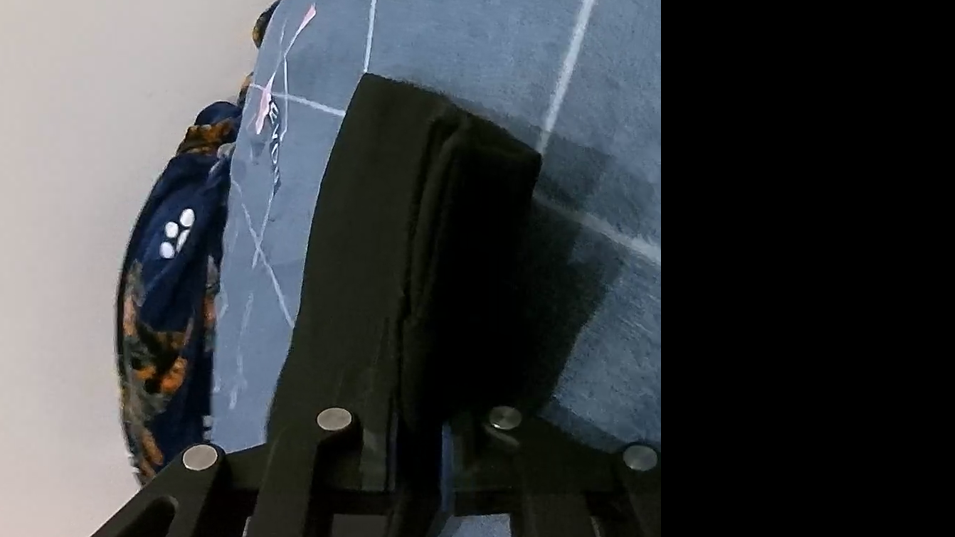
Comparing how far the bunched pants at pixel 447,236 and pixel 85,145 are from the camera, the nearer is the bunched pants at pixel 447,236.
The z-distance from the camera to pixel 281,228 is 31.0 cm.
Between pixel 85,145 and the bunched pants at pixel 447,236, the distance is 69.9 cm.
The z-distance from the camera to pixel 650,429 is 6.3 cm.
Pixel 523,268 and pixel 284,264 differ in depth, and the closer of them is pixel 523,268.
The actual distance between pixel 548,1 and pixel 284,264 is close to 23.3 cm.
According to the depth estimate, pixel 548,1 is 8.9 cm from the camera.
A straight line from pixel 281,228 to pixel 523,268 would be 23.1 cm long.
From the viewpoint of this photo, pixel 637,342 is 6.7 cm away.
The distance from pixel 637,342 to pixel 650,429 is 1.8 cm.
